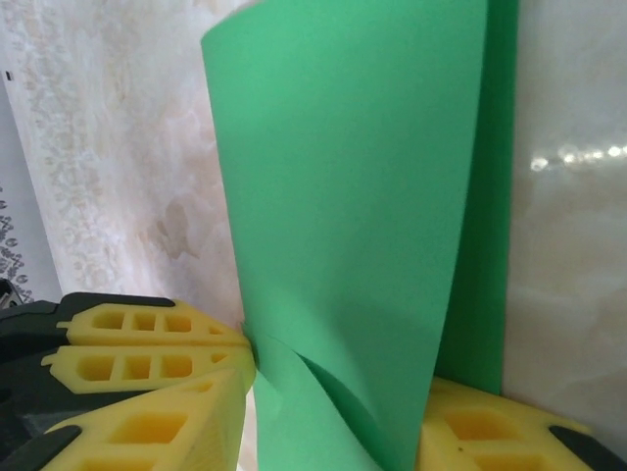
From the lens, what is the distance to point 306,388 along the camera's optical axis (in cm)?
11.2

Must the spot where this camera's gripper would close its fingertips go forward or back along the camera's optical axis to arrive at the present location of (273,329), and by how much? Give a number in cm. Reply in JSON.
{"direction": "forward", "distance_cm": 3.1}

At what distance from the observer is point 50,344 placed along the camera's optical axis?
12.0 cm

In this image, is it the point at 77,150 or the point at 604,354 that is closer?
the point at 604,354

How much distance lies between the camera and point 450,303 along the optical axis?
79mm

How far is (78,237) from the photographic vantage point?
36.5cm

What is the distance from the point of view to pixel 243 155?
0.12m

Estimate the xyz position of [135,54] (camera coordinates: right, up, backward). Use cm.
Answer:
(-7.9, 8.2, -16.9)

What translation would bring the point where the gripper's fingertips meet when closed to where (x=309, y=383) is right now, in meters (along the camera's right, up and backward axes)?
(-0.002, -0.006, -0.017)

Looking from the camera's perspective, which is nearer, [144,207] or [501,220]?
[501,220]

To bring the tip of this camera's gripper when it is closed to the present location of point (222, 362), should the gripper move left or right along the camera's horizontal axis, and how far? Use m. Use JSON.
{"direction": "left", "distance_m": 0.031}

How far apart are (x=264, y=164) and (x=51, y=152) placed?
1.191 ft

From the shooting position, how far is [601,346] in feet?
0.20

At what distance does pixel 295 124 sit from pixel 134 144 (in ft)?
0.43

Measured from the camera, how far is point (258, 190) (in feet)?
0.38

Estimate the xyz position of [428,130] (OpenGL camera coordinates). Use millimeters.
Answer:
(21, 19, -69)

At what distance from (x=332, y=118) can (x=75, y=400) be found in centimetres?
9.9

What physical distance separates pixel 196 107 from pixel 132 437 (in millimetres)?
110

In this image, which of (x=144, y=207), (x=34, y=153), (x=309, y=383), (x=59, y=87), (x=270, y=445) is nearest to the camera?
(x=309, y=383)

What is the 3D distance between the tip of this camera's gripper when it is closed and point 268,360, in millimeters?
41

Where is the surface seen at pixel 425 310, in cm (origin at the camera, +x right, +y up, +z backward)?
(2.2, -1.4, -7.5)

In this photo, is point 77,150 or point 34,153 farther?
point 34,153

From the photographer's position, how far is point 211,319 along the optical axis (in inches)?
5.79

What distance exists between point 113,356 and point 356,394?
0.08m

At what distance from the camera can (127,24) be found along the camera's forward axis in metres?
0.17

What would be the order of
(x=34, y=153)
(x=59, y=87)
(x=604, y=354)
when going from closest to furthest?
(x=604, y=354)
(x=59, y=87)
(x=34, y=153)

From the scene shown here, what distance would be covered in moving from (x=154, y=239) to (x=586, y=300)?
0.633ft
